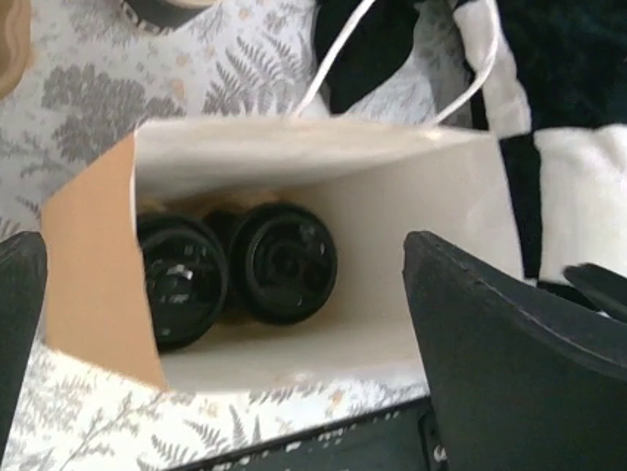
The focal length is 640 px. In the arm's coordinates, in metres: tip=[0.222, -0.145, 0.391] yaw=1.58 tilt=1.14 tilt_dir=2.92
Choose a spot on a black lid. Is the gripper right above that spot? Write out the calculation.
Black lid: pixel (184, 256)
Going straight down, the gripper lands at: (7, 273)
Error right in the image ≈ 0.087 m
Error up in the image ≈ 0.009 m
Image right, in the arm's axes = (cos(yaw), sin(yaw)) = (cos(1.58), sin(1.58)) = (-0.009, 1.000)
Image up, in the arm's axes = (-sin(yaw), cos(yaw)) = (-1.000, -0.009)
Move = error right * image right + error up * image up = 0.087 * (-0.009, 1.000) + 0.009 * (-1.000, -0.009) = (-0.010, 0.087) m
Target = tip + move = (0.222, -0.145) + (-0.010, 0.087) = (0.212, -0.058) m
Length of the move = sqrt((-0.010)^2 + 0.087^2) = 0.088 m
Lined up (within 0.02 m)? 0.088 >= 0.02, so no
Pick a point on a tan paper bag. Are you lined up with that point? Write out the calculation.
Tan paper bag: pixel (392, 180)
Going straight down, the gripper lands at: (7, 273)
Error right in the image ≈ 0.223 m
Error up in the image ≈ 0.063 m
Image right, in the arm's axes = (cos(yaw), sin(yaw)) = (cos(1.58), sin(1.58)) = (-0.009, 1.000)
Image up, in the arm's axes = (-sin(yaw), cos(yaw)) = (-1.000, -0.009)
Move = error right * image right + error up * image up = 0.223 * (-0.009, 1.000) + 0.063 * (-1.000, -0.009) = (-0.065, 0.222) m
Target = tip + move = (0.222, -0.145) + (-0.065, 0.222) = (0.157, 0.077) m
Length of the move = sqrt((-0.065)^2 + 0.222^2) = 0.231 m
Lined up (within 0.02 m)? 0.231 >= 0.02, so no
